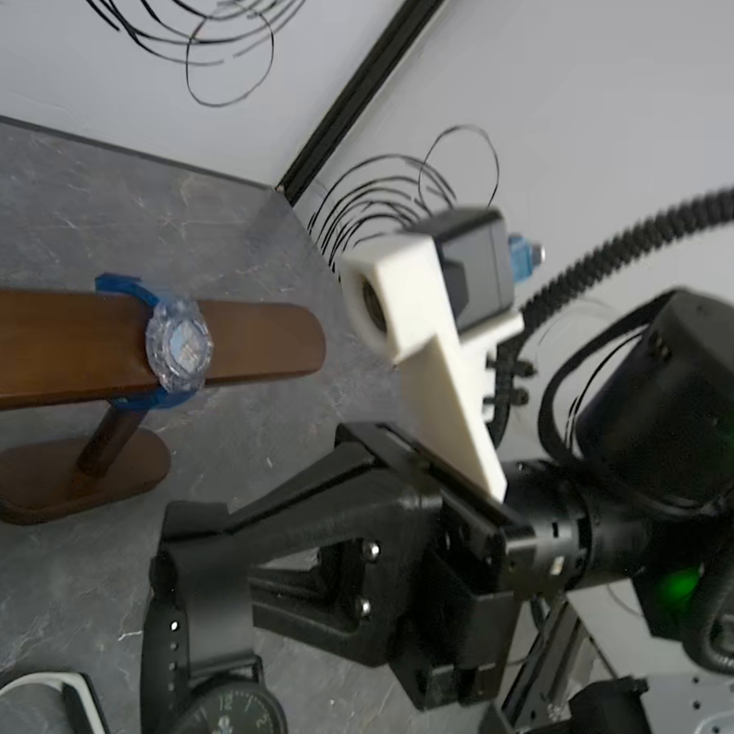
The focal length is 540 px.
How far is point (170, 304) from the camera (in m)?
0.27
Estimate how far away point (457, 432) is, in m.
0.18
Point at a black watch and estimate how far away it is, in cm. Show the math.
Location: (201, 665)
Edges: (141, 687), (260, 658)
Size in pixels = √((260 - 141)² + (687 - 658)²) = 122 px
Real size ≈ 3.3 cm
Distance from the camera = focal length × real size / size in pixels = 540 × 3.3 / 122 = 14.6 cm
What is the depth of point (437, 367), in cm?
17.2
